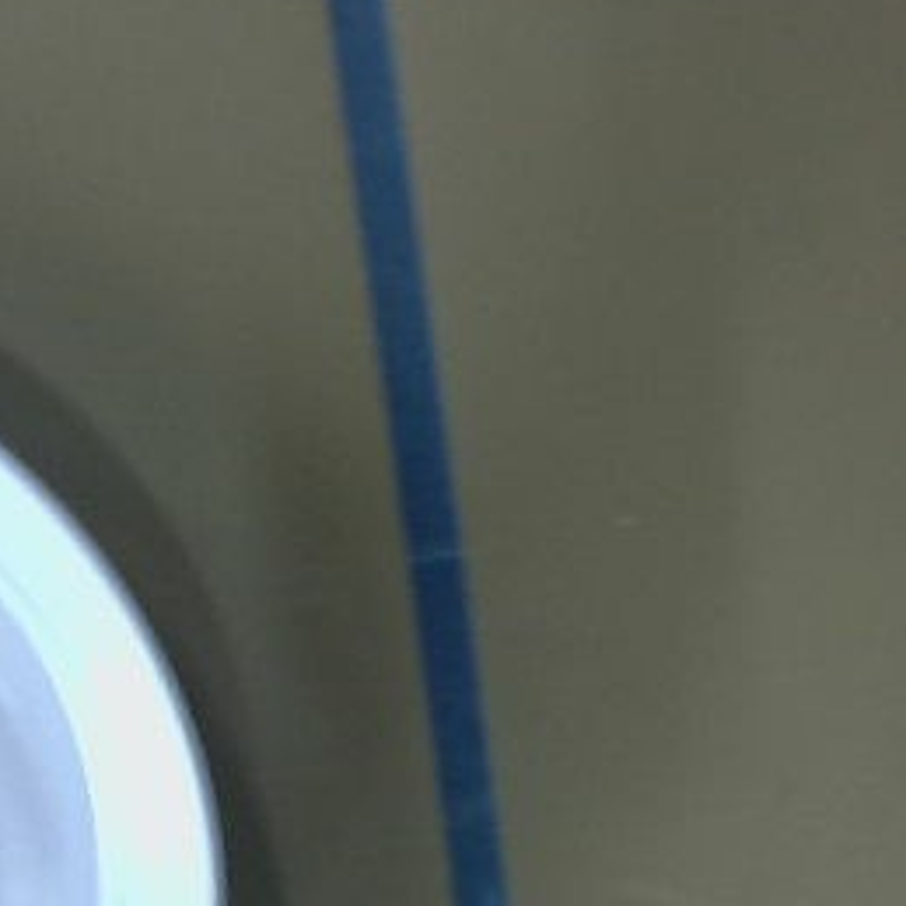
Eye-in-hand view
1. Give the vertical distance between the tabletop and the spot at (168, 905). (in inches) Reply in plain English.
Its height is 0.8 inches.
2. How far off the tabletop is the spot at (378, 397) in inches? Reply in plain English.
It's 0.0 inches up.
